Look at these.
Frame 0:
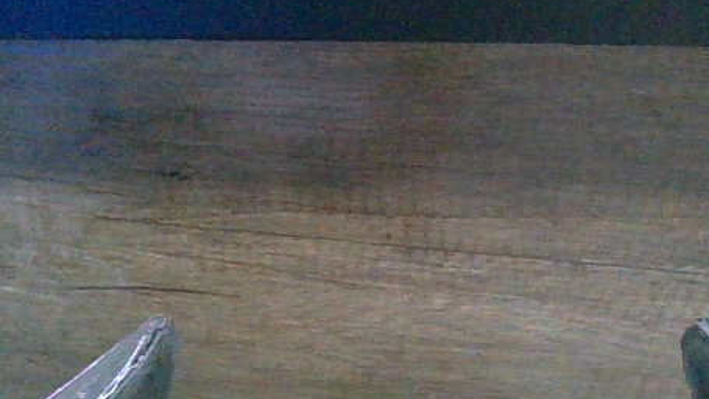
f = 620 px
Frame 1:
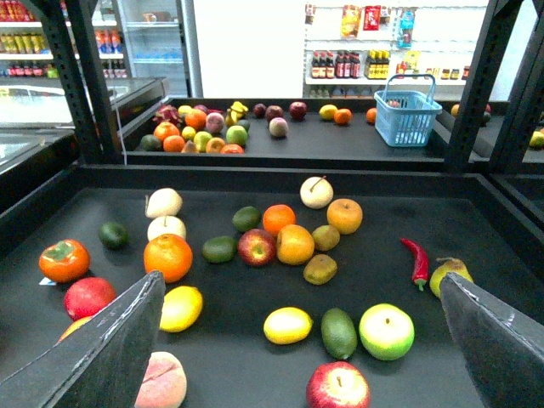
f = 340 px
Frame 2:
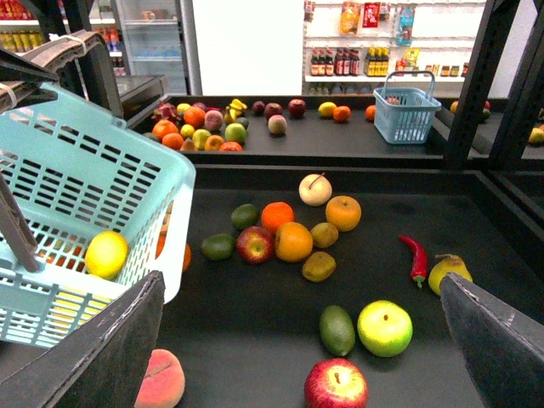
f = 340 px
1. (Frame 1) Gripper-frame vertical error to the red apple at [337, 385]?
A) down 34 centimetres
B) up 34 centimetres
A
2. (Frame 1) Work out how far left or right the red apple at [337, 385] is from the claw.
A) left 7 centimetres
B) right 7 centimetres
B
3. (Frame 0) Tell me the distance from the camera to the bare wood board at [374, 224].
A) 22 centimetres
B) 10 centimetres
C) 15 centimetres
A
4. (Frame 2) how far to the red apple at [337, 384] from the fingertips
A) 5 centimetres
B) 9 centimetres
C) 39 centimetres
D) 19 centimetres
C
